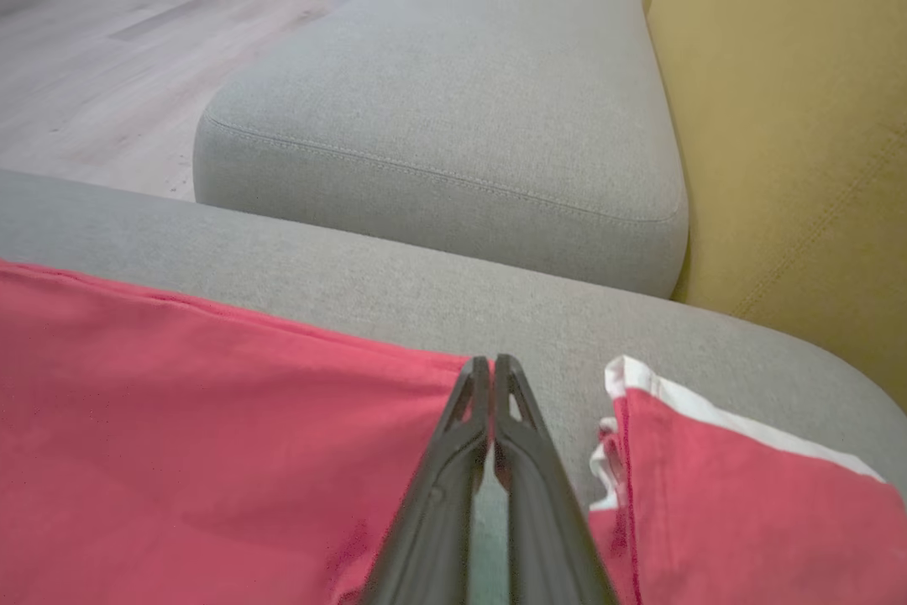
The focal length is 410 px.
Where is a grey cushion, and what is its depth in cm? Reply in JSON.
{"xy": [449, 124], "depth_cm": 45.1}
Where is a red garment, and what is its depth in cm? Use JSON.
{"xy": [748, 518], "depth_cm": 15.2}
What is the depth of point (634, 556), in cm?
14.0
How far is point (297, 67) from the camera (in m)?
0.496
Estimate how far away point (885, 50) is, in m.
0.282
